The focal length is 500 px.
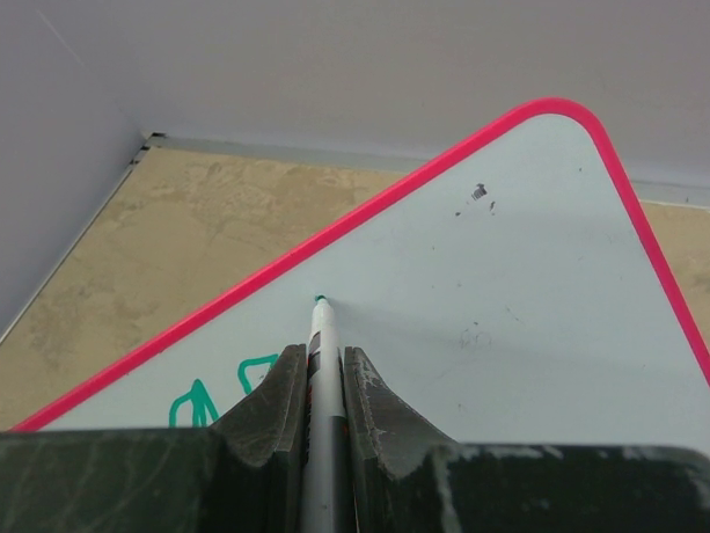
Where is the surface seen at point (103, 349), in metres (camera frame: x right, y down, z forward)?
(-0.279, 0.092, 0.542)

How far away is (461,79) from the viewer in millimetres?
451

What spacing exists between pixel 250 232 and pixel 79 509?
0.549 meters

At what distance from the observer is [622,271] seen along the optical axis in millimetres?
193

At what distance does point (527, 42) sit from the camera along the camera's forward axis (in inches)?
15.54

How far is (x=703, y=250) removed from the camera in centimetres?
39.7

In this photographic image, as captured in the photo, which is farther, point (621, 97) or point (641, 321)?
point (621, 97)

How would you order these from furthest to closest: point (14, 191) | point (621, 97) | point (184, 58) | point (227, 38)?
point (14, 191) → point (184, 58) → point (227, 38) → point (621, 97)

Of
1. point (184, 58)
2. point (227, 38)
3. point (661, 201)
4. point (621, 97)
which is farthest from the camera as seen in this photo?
point (184, 58)

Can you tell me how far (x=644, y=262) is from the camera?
0.636 ft

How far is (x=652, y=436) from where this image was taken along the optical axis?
204 millimetres

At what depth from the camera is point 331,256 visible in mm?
182

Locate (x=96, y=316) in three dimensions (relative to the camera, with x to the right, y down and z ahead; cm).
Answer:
(-30.3, 5.9, 57.5)

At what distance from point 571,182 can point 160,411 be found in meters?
0.174

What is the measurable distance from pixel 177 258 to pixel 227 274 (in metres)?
0.081

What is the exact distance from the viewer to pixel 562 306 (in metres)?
0.193

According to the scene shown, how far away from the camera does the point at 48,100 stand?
0.659 meters

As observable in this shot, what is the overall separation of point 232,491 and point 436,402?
0.523 ft

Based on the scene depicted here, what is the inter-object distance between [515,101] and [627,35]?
10.3 centimetres

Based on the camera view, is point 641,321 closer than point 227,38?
Yes

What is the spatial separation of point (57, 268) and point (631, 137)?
2.271 feet

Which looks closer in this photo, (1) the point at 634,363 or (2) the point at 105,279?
(1) the point at 634,363

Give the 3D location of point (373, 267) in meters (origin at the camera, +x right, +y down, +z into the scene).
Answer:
(0.006, 0.000, 0.183)
